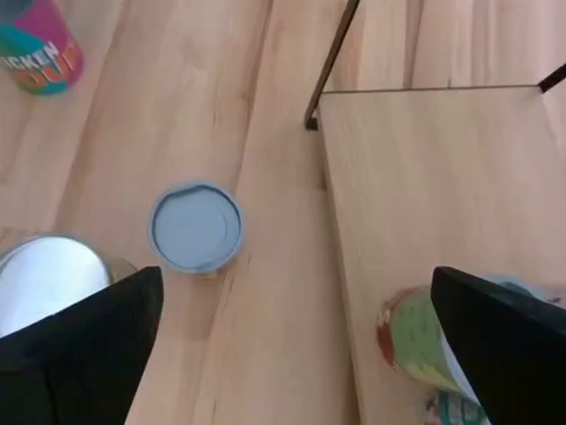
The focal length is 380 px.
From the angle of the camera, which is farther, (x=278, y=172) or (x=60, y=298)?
(x=278, y=172)

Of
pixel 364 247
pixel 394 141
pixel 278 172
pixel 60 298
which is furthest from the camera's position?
pixel 278 172

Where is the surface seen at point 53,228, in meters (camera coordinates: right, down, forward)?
(-0.183, 0.013, 0.297)

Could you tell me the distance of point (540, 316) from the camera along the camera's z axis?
0.244 ft

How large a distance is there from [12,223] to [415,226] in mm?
314

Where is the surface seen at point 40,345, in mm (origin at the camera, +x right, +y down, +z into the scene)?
(-40, 22, 61)

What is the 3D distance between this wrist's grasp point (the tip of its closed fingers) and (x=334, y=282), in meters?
0.213

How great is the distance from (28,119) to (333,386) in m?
0.333

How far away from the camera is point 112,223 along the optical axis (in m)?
0.304

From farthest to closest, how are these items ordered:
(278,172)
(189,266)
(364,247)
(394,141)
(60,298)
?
(278,172) → (394,141) → (364,247) → (189,266) → (60,298)

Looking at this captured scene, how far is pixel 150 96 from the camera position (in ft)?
1.103

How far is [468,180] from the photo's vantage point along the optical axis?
30.5 centimetres

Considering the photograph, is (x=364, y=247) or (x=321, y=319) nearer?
(x=364, y=247)

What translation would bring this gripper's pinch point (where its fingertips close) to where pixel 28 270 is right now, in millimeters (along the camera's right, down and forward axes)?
(-142, 12, 88)

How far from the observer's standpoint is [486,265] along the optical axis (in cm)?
29.0

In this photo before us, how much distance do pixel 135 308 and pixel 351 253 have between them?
0.687 feet

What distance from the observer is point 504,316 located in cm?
8.0

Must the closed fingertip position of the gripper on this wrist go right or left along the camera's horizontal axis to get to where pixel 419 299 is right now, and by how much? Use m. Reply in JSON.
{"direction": "right", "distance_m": 0.074}

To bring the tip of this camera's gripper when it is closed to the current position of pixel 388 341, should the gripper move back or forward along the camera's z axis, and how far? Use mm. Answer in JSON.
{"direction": "forward", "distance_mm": 138}

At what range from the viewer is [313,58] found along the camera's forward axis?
36.8cm

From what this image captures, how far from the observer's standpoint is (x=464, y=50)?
15.51 inches

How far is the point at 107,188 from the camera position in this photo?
1.018ft

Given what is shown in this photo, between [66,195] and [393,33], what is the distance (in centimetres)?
34.1

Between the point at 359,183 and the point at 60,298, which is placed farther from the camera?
the point at 359,183

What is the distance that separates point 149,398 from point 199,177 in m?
0.176

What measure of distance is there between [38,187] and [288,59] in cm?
24.7

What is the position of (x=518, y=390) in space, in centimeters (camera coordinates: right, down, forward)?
(4.7, 3.5, 7.7)
